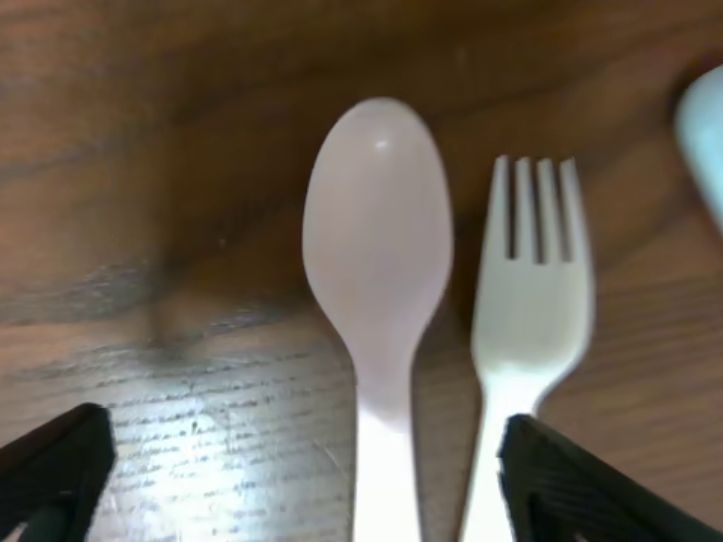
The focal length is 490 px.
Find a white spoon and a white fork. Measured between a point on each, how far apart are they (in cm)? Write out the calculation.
White spoon: at (380, 226), depth ~ 11.3 cm
White fork: at (530, 286), depth ~ 11.2 cm
Offset across the image ~ 3.7 cm
Depth offset = 11.3 - 11.2 = 0.1 cm
Straight-line distance = sqrt(offset across the image**2 + depth offset**2) = sqrt(3.7**2 + 0.1**2) = 3.7 cm
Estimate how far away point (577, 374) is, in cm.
12.3
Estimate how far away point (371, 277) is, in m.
0.115
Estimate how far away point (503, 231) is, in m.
0.115
